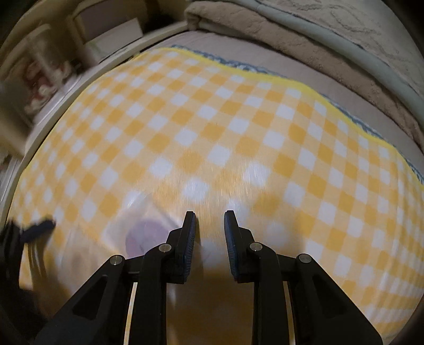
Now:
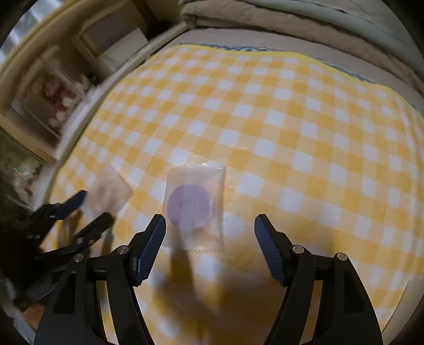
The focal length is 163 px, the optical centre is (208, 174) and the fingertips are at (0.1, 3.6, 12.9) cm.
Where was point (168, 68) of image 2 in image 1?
[147, 75]
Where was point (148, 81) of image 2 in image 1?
[122, 87]
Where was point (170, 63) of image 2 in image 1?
[152, 69]
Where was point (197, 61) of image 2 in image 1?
[182, 73]
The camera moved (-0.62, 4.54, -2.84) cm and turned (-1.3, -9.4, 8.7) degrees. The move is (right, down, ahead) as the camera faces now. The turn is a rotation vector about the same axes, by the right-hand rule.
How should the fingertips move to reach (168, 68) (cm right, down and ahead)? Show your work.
Same point in image 1: (147, 75)
Lens distortion: too large to triangulate
Depth by eye ≈ 23.4 cm
Right of the camera ≈ -7.0 cm
Down from the camera ≈ -18.2 cm
Offset = (right, down, depth) - fingertips = (-7.0, -18.2, 23.4) - (0.1, 3.6, 12.9) = (-7.1, -21.8, 10.5) cm
Is that point where the fingertips would close? no
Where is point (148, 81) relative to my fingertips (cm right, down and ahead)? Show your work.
Same point in image 1: (122, 87)
Lens distortion: too large to triangulate
Depth by eye ≈ 23.3 cm
Right of the camera ≈ -10.2 cm
Down from the camera ≈ -15.8 cm
Offset = (right, down, depth) - fingertips = (-10.2, -15.8, 23.3) - (0.1, 3.6, 12.9) = (-10.3, -19.4, 10.4) cm
Is that point where the fingertips would close? no
